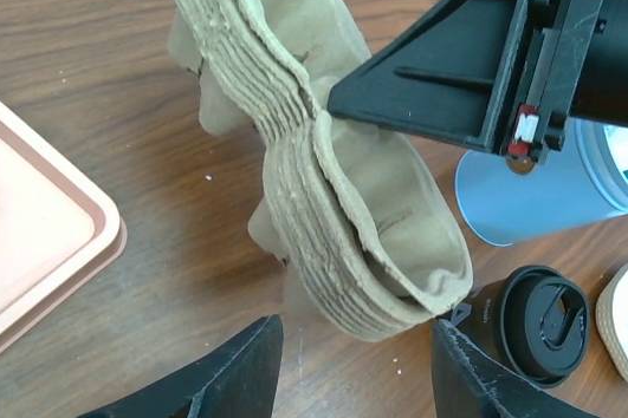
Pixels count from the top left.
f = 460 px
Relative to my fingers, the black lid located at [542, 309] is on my right.
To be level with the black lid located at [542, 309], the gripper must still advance 4.1 inches.
